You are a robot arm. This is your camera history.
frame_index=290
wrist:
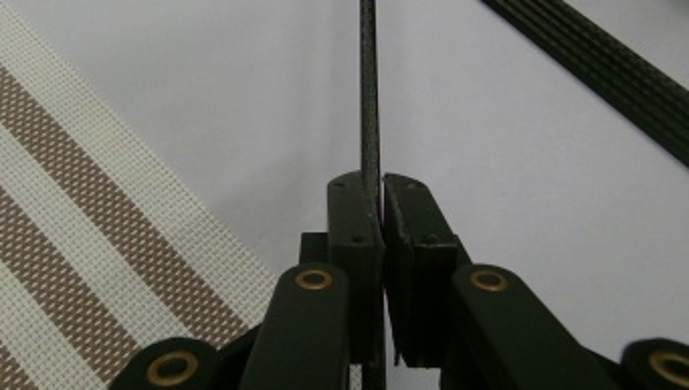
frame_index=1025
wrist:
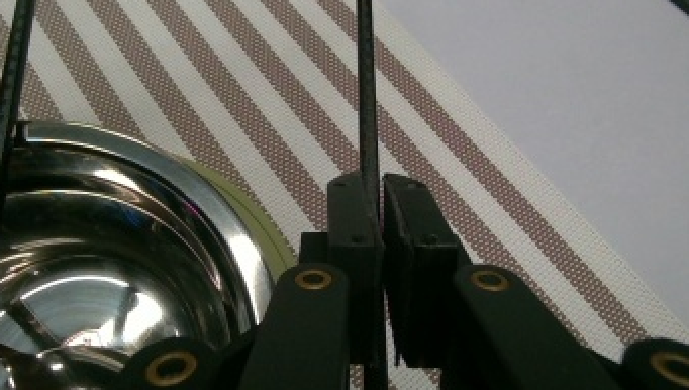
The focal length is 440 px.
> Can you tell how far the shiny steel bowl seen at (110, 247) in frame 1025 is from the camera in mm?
It's 146 mm away.
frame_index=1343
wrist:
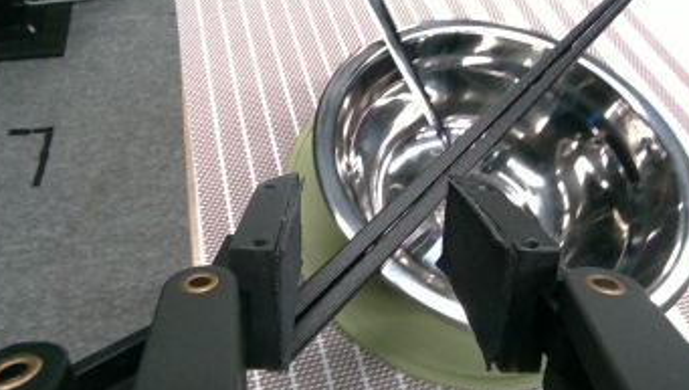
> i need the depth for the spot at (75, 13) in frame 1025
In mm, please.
195 mm from the camera.
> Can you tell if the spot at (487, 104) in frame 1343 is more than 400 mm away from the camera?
no
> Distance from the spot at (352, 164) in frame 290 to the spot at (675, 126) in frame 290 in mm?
Best guess: 127 mm.
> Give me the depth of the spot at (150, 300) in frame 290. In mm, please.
Its depth is about 119 mm.
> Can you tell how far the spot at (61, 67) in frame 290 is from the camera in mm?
I'd say 138 mm.
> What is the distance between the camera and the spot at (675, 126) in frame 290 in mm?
It's 168 mm away.
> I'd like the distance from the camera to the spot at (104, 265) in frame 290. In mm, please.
Looks like 120 mm.
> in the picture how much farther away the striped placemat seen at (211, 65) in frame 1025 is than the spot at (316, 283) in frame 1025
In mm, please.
By about 121 mm.
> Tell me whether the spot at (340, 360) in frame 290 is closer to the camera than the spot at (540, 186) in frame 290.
yes
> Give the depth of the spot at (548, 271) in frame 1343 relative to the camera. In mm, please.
Somewhere near 72 mm.
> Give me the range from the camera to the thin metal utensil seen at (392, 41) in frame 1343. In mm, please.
177 mm or so.
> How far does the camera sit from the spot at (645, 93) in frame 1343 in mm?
251 mm, roughly.
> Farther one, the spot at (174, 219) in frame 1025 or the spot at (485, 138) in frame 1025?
My answer is the spot at (485, 138) in frame 1025.
